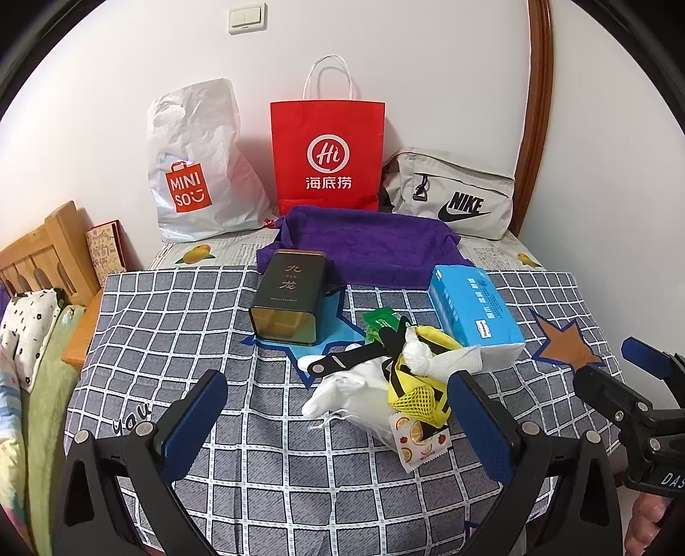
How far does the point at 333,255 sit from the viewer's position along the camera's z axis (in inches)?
18.13

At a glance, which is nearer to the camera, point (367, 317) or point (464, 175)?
point (367, 317)

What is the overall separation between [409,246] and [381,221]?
0.300 feet

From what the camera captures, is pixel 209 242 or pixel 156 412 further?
pixel 209 242

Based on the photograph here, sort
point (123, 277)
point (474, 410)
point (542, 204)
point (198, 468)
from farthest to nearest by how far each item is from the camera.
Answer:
1. point (542, 204)
2. point (123, 277)
3. point (198, 468)
4. point (474, 410)

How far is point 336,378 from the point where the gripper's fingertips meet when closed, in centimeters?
10.8

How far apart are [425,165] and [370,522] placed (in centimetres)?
62.5

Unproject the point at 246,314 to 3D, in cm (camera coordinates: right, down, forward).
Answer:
(-12.8, 2.4, 35.1)

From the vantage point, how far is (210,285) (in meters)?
0.382

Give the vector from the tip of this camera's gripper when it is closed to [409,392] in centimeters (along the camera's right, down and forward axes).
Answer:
(6.4, 5.0, 8.7)

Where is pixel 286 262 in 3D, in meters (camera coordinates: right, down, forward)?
(-0.070, -0.047, 0.347)

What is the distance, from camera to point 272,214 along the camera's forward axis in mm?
574

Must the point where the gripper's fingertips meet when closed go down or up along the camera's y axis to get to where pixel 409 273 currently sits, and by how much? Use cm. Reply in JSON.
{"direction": "up", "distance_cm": 7.1}

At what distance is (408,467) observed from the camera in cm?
20.4

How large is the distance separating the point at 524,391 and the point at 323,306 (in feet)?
0.976

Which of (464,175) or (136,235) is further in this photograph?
(136,235)

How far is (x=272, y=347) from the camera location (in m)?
0.320

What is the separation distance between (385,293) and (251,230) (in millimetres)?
327

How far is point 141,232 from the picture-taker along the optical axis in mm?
641

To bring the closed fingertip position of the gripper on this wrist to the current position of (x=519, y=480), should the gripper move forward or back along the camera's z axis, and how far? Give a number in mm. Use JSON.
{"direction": "back", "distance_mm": 88}

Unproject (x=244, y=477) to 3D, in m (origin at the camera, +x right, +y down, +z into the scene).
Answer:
(-0.088, 0.170, 0.194)

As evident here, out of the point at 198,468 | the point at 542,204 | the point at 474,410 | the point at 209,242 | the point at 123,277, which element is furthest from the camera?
the point at 542,204

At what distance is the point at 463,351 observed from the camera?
9.24 inches

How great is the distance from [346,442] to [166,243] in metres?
0.562

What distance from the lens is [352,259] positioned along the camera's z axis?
45.3 centimetres

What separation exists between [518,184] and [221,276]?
0.866m

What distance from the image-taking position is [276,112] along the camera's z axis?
411 mm
